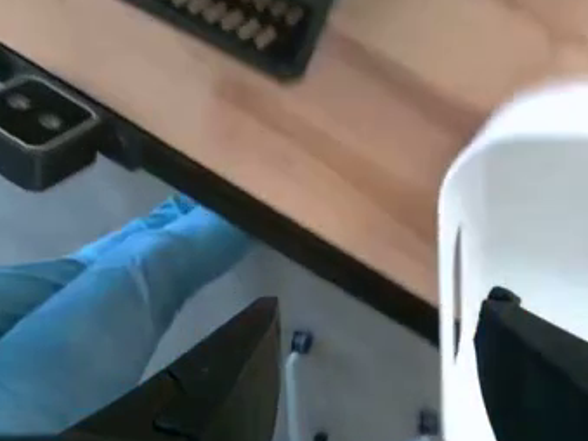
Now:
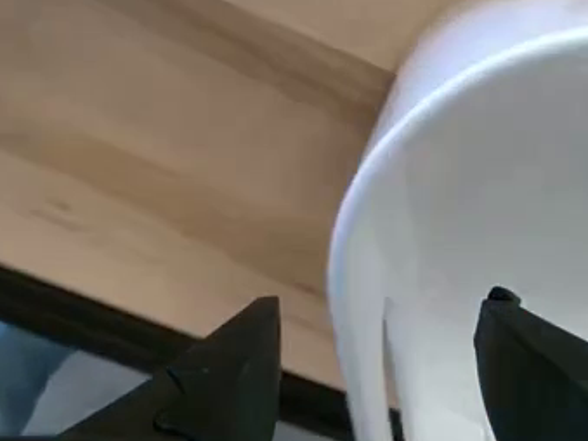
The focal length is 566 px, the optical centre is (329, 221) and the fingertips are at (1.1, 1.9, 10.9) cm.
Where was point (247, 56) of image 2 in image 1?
[408, 93]
